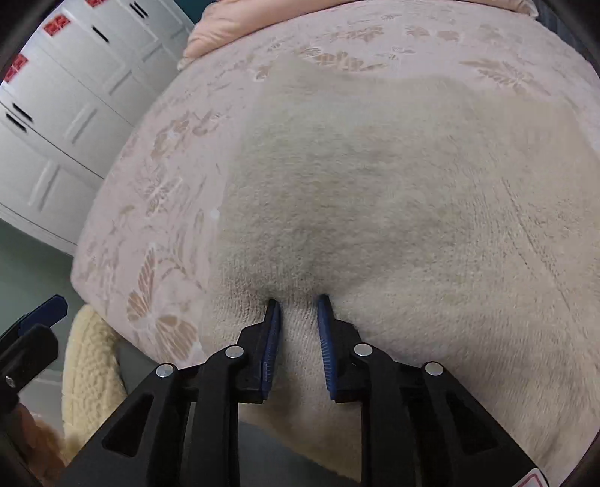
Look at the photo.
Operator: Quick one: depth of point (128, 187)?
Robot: Roughly 36.8cm from the viewpoint.
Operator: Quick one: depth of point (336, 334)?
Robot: Roughly 8.7cm from the viewpoint.
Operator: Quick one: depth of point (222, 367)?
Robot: Roughly 6.7cm from the viewpoint.
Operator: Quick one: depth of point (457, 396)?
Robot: Roughly 4.9cm from the viewpoint.
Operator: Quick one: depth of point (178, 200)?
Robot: Roughly 25.5cm from the viewpoint.
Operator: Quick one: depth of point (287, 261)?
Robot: Roughly 11.4cm from the viewpoint.
